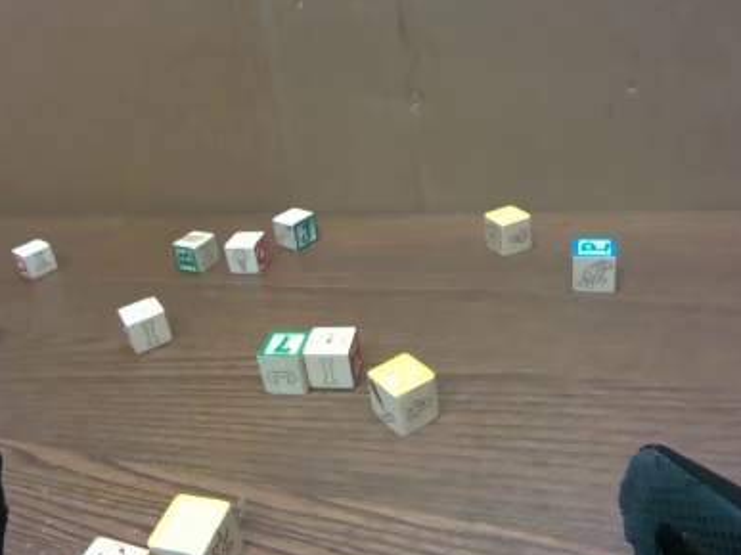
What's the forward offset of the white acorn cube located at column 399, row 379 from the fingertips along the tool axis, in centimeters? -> 22.0
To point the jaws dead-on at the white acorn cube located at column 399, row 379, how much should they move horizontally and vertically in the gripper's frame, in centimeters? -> 3.9 to the right; 14.6 down
